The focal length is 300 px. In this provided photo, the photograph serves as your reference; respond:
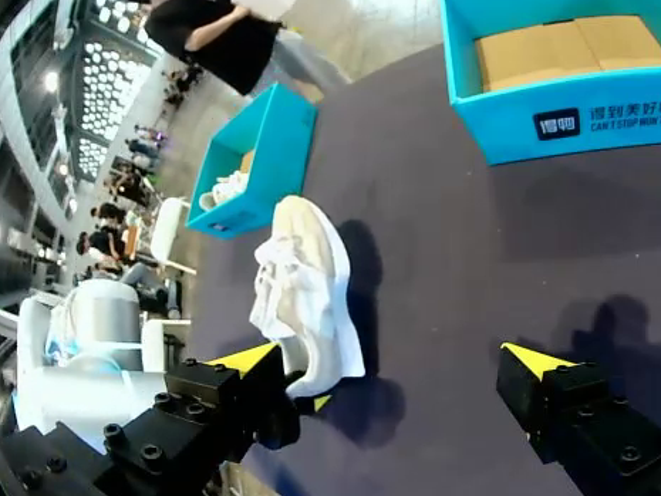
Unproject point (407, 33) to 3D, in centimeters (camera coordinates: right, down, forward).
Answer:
(50.9, -167.8, 184.0)

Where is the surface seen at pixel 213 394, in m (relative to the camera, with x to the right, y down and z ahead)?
(-0.034, 0.040, 0.072)

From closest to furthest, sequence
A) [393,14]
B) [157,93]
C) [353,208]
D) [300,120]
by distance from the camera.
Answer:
[353,208]
[300,120]
[393,14]
[157,93]

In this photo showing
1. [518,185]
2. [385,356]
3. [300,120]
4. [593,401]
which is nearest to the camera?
[593,401]

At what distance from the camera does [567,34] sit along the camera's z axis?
11.29 inches

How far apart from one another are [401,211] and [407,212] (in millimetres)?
11

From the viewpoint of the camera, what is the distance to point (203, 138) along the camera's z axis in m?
4.260

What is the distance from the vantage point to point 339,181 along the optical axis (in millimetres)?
581

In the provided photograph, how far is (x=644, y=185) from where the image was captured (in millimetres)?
200

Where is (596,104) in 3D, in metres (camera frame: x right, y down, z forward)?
(0.265, -0.153, 0.190)

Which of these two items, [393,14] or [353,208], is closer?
[353,208]

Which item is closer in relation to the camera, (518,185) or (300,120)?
(518,185)

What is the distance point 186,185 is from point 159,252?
2.707m

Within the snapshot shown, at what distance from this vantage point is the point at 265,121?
0.597 meters

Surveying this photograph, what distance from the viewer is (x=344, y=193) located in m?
0.561

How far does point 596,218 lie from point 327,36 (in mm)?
3371

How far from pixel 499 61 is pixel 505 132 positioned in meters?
0.219

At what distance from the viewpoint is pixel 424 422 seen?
1.134 feet

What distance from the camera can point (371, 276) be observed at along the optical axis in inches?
18.45

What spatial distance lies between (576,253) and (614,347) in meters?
0.124

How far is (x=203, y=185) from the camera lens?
85.1 cm

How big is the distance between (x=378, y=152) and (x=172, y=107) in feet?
26.893

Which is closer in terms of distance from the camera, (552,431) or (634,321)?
(552,431)
